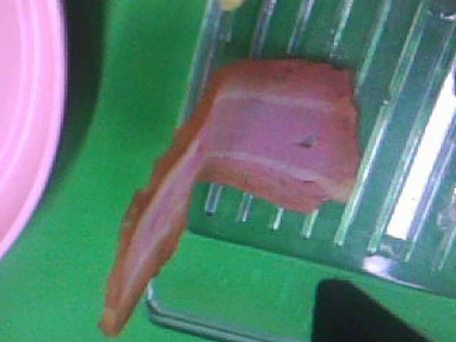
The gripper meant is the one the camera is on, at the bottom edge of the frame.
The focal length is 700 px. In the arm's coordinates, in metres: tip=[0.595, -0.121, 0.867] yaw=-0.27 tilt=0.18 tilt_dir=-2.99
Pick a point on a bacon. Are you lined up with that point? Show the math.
Bacon: pixel (242, 157)
Spot straight below the gripper: (153, 232)
Gap right in the picture ≈ 0.020 m
Gap up in the picture ≈ -0.015 m (as if seen from straight overhead; perspective puts the point's pixel above the landing spot)
Picture right, in the arm's axes = (cos(yaw), sin(yaw)) = (cos(-0.27), sin(-0.27)) = (0.964, -0.267)
Picture up, in the arm's axes = (-sin(yaw), cos(yaw)) = (0.267, 0.964)
Move = gap right * picture right + gap up * picture up = 0.020 * (0.964, -0.267) + (-0.015) * (0.267, 0.964) = (0.015, -0.020) m
New position = tip + move = (0.595, -0.121) + (0.015, -0.020) = (0.610, -0.141) m
Distance to move = sqrt(0.015^2 + (-0.020)^2) = 0.025 m
Lined up (within 0.02 m)? 0.025 >= 0.02, so no
